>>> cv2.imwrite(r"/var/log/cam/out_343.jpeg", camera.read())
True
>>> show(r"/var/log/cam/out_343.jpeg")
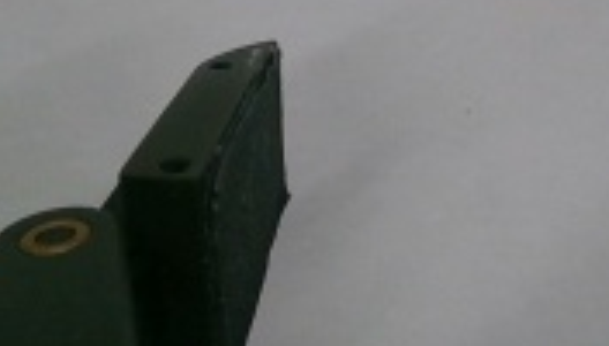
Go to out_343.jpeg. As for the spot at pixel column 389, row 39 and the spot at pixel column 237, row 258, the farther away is the spot at pixel column 389, row 39.
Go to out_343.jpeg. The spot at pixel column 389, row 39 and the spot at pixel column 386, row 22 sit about 0.4cm from each other.
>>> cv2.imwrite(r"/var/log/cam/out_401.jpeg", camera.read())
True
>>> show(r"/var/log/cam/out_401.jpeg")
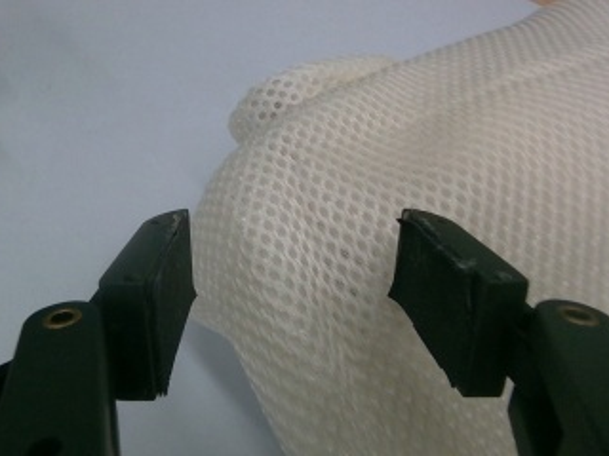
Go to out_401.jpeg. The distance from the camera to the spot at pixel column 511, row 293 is 7.3cm.
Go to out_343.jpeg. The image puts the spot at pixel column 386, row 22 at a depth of 16.8cm.
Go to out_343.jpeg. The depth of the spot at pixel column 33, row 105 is 14.9cm.
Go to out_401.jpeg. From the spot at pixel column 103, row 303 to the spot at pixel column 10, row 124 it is 23.4cm.
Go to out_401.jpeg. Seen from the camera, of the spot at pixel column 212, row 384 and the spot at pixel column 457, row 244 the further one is the spot at pixel column 212, row 384.
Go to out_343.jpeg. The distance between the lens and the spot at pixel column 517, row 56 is 17.1cm.
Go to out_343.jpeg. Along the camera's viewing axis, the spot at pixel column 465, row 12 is 17.2cm out.
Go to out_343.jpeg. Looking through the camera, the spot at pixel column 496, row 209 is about 15.8cm away.
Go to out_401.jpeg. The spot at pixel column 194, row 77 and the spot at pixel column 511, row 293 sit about 23.0cm from each other.
